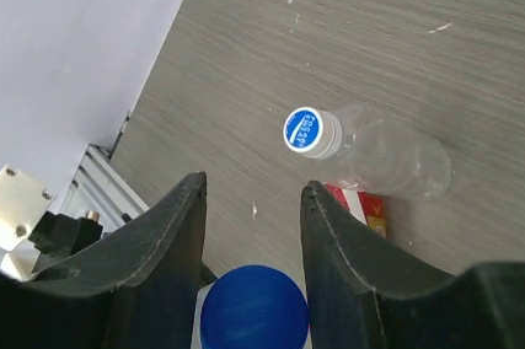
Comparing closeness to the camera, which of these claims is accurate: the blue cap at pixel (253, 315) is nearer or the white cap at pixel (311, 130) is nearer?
the blue cap is nearer
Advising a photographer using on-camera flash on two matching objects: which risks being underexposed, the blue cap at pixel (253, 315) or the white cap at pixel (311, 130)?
the white cap
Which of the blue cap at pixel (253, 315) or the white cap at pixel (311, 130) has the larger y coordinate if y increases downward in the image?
the blue cap
